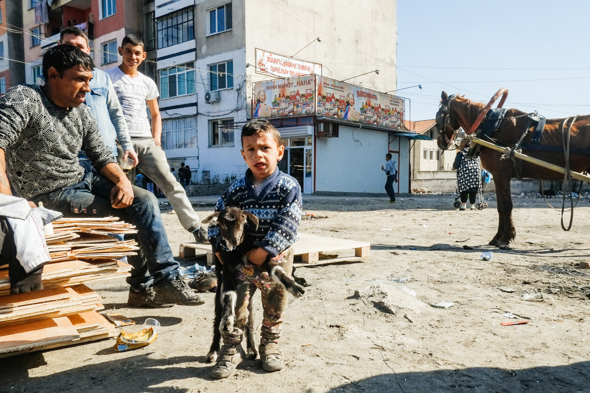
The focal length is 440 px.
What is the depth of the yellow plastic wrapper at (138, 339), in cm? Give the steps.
Opposite edges: (115, 341), (157, 336)
Actual size ≈ 27.8 cm
Size in pixels = √((157 - 115)² + (341 - 336)²) = 42 px
Distance = focal length × actual size / size in pixels = 440 × 27.8 / 42 = 291.2 cm
